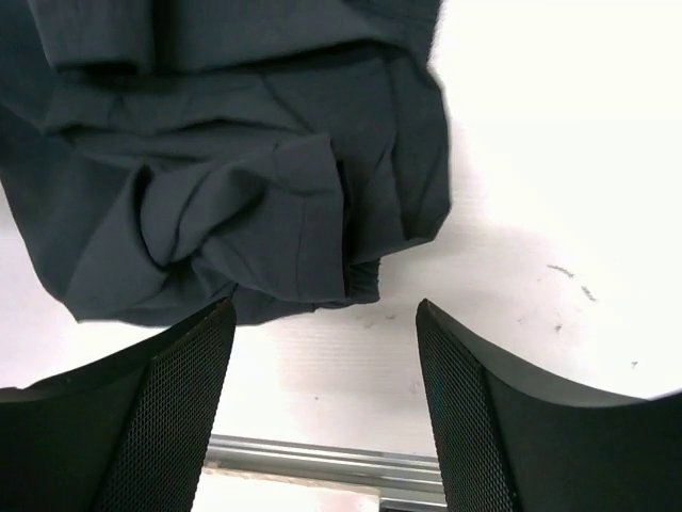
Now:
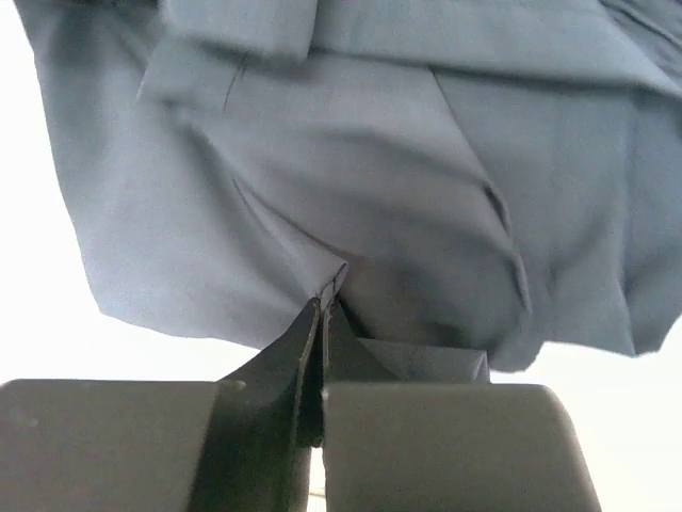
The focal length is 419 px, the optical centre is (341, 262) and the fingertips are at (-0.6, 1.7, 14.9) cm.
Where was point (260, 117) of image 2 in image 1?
[141, 126]
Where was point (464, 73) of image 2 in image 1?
[272, 66]
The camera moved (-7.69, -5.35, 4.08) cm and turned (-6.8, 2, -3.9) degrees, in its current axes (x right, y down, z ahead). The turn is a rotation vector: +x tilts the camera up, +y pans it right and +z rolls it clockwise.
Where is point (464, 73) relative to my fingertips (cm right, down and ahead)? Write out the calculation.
Match in image 1: (272, 66)
Lens distortion: small
Without the rotation = (272, 66) rotated by (6.8, -2, 3.9) degrees = (268, -5)
Disparity in x = 268 - 464 = -196 px
Pixels from centre = 268 - 341 = -73 px
Depth = (focal length * move right - pixels from centre * move ahead) / disparity = (419 * (-7.69) - (-73) * 4.08) / (-196) = (-3222.11 - (-297.84)) / (-196) = -2924.27 / (-196) = 14.9 cm
Right of the camera = (x - centre x) * depth / focal length = (464 - 341) * 14.9 / 419 = 4.4 cm
Down from the camera = (y - centre y) * depth / focal length = (73 - 262) * 14.9 / 419 = -6.7 cm
From the fingertips = (right, down, depth) - fingertips = (4.4, -6.7, 14.9) - (-0.6, 1.7, 14.9) = (5.0, -8.4, 0.0) cm
Between the fingers? no
